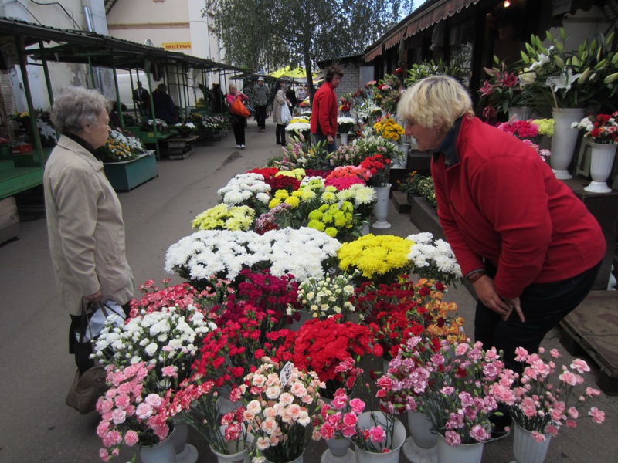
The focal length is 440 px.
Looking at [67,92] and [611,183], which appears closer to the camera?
[67,92]

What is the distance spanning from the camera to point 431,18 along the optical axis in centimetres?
532

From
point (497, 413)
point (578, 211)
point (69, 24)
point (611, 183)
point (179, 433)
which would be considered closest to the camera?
point (497, 413)

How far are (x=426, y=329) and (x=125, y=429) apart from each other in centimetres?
141

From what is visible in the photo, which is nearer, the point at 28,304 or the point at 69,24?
the point at 28,304

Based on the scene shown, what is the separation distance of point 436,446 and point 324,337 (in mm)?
715

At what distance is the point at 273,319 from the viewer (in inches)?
84.0

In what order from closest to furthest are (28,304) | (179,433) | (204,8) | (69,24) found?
1. (179,433)
2. (28,304)
3. (69,24)
4. (204,8)

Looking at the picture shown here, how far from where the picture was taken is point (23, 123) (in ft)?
32.5

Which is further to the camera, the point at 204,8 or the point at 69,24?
the point at 204,8

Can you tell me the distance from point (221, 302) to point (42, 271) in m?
3.15

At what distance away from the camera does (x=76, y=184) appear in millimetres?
2168

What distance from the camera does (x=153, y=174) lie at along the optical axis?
378 inches

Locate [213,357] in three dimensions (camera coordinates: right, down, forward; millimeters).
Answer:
(-400, 530, 1856)

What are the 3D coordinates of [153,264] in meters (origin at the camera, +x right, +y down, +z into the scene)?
(-1.76, 0.37, 4.99)

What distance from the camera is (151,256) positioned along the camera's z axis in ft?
17.2

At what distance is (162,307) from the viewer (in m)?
2.19

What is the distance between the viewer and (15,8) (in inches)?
458

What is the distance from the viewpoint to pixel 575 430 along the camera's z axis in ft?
7.62

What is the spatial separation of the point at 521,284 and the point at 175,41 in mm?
25972

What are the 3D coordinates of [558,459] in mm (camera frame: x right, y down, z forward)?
(1216, 1111, 2152)

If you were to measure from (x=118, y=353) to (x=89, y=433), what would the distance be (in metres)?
0.94

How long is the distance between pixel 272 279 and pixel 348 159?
3.86m
